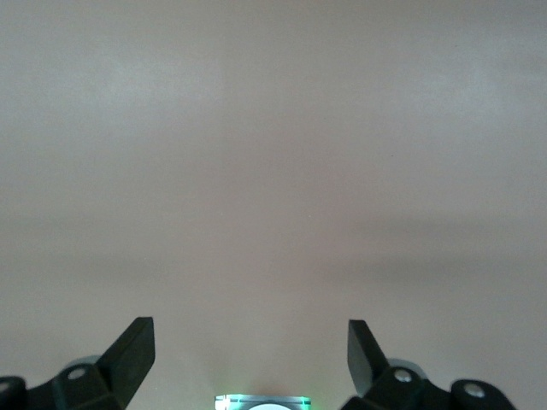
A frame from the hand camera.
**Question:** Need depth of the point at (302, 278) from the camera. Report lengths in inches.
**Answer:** Roughly 24.2 inches from the viewpoint.

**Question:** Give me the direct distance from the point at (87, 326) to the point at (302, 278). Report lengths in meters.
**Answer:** Estimated: 0.434 meters.

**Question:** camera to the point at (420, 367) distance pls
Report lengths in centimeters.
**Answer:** Looks like 64.4 centimeters.

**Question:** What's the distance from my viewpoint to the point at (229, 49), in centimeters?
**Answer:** That's 53.8 centimeters.

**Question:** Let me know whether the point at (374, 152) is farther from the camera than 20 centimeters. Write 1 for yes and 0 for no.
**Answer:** 1

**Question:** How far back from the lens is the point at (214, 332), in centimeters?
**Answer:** Close to 64.2 centimeters.

